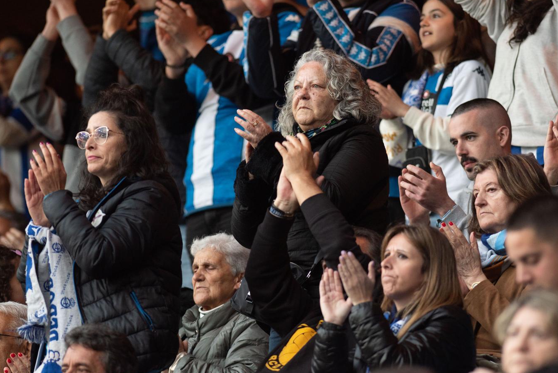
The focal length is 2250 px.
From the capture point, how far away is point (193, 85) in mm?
12189

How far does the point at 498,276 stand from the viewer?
27.9ft

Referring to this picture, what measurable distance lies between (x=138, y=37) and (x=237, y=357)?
4985mm

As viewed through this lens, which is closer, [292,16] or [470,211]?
[470,211]

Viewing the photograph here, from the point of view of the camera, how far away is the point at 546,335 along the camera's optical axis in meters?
5.70

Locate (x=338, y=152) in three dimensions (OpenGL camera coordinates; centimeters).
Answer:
(23, 13, -861)

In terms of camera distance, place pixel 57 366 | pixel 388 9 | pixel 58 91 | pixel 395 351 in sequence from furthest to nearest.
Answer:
pixel 58 91, pixel 388 9, pixel 57 366, pixel 395 351

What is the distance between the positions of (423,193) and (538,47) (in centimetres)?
171

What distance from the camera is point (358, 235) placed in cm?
844

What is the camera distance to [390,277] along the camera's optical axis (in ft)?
24.6

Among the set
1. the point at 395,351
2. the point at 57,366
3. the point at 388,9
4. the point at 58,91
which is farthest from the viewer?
the point at 58,91

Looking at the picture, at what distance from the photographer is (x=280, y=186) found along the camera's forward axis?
8.10 metres

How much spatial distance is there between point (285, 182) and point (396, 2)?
148 inches

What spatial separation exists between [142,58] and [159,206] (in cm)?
411

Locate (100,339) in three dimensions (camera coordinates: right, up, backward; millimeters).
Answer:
(-624, -533, -7863)

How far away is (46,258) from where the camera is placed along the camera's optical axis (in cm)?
832

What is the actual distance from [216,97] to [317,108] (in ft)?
9.87

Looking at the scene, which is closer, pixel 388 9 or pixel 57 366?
pixel 57 366

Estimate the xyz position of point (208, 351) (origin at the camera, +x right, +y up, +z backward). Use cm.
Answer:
(-31, -72, -991)

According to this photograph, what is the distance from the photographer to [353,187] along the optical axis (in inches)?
333

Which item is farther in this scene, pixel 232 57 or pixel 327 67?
pixel 232 57

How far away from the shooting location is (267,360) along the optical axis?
8220mm

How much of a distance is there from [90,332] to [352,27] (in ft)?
11.1
